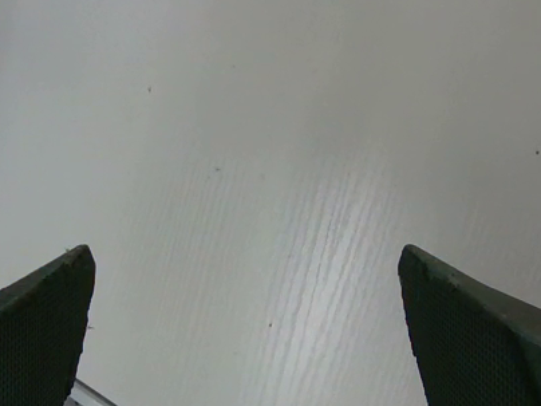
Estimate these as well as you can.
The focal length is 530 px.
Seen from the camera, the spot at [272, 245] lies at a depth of 30.1 cm.
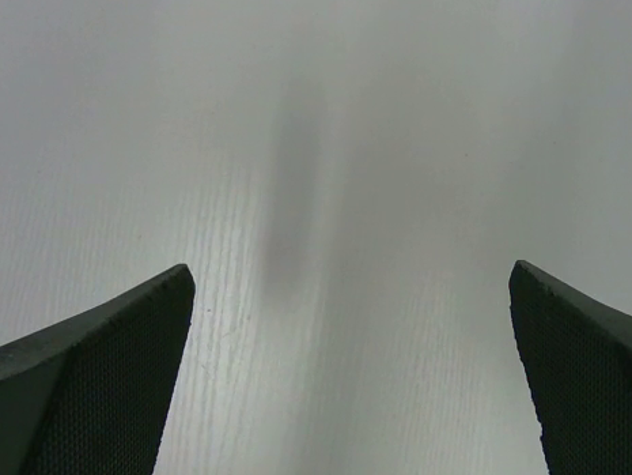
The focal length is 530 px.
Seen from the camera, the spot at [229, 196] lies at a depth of 31.1 cm.
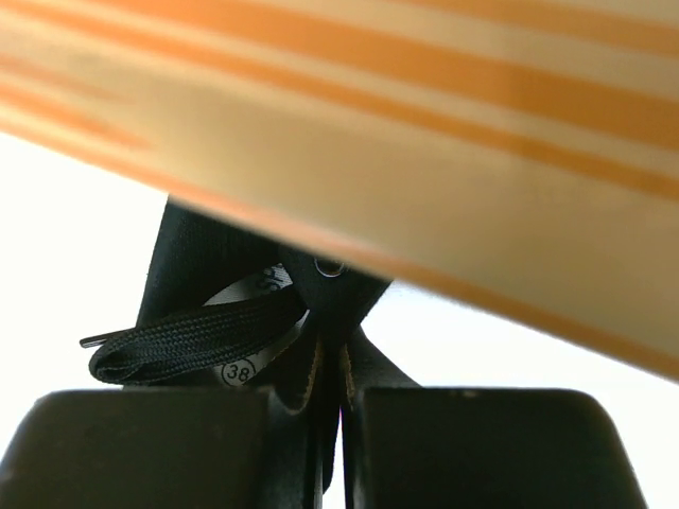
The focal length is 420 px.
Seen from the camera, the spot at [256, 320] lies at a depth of 14.4 cm.
